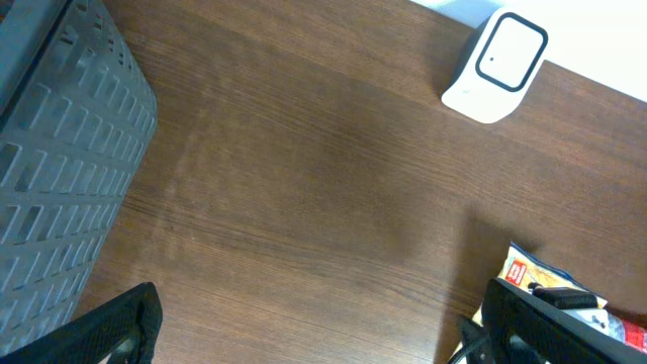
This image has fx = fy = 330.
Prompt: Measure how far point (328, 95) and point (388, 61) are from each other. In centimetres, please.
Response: 10.7 cm

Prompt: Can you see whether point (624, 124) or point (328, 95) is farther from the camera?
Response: point (624, 124)

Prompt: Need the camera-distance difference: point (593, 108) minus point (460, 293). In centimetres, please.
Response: 7.1 cm

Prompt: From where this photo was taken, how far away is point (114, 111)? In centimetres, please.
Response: 28.2 cm

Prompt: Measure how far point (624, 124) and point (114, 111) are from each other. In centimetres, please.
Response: 72.8 cm

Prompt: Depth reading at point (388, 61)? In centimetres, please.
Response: 47.9 cm

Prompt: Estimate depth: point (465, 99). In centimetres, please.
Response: 45.6 cm

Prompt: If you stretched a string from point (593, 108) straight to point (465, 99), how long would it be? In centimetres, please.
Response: 25.7 cm

